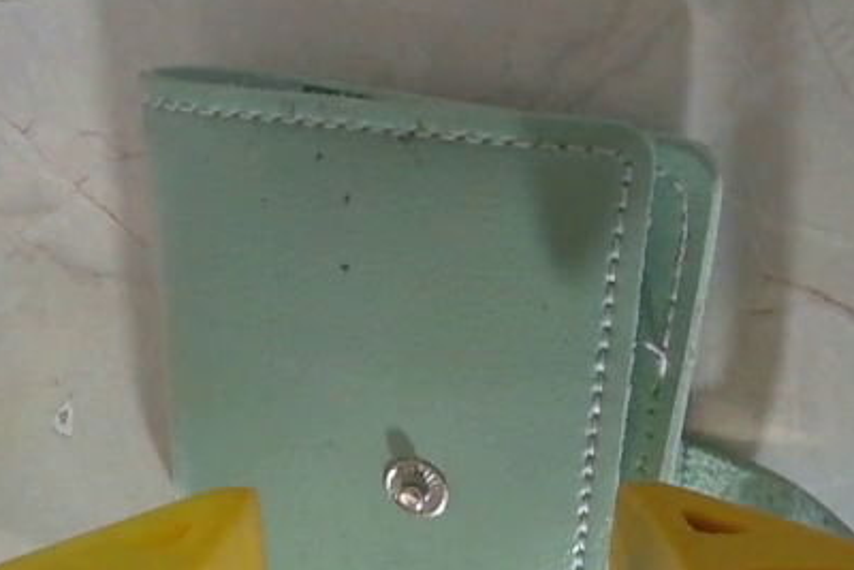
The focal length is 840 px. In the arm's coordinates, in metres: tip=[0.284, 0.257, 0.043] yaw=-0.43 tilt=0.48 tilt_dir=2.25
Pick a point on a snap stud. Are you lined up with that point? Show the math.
Snap stud: pixel (417, 487)
Going straight down, the gripper lands at: (492, 456)
Gap right in the image ≈ -0.011 m
Gap up in the image ≈ -0.007 m
Image right, in the arm's axes = (cos(yaw), sin(yaw)) = (cos(-0.43), sin(-0.43)) = (0.909, -0.417)
Image up, in the arm's axes = (-sin(yaw), cos(yaw)) = (0.417, 0.909)
Move = gap right × image right + gap up × image up = -0.011 × (0.909, -0.417) + (-0.007) × (0.417, 0.909) = (-0.013, -0.002) m
Target = tip + move = (0.284, 0.257) + (-0.013, -0.002) = (0.271, 0.255) m
Length of the move = √((-0.013)² + (-0.002)²) = 0.013 m
Lined up (within 0.02 m)? 0.013 < 0.02, so yes
